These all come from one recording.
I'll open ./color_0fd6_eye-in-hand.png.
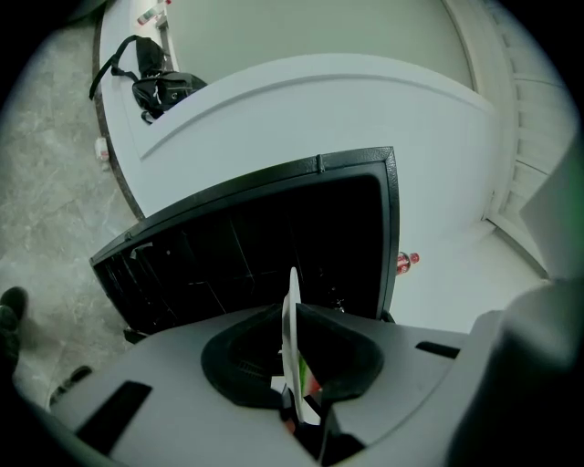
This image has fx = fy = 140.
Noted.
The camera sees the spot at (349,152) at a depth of 141 millimetres.
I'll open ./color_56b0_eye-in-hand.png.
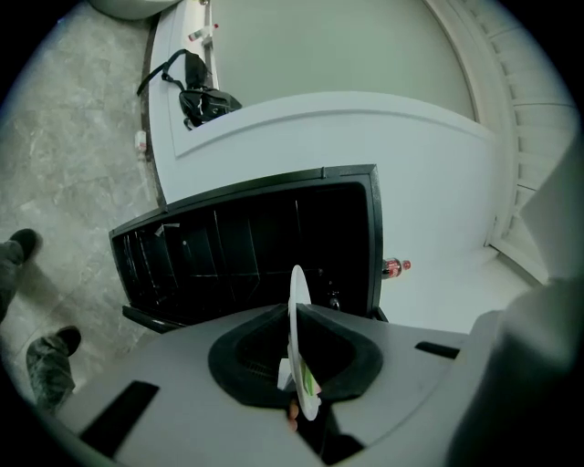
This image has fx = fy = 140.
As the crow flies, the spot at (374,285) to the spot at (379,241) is 93 millimetres.
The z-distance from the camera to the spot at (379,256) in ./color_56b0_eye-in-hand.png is 232 millimetres.
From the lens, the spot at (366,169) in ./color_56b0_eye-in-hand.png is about 205 millimetres away.
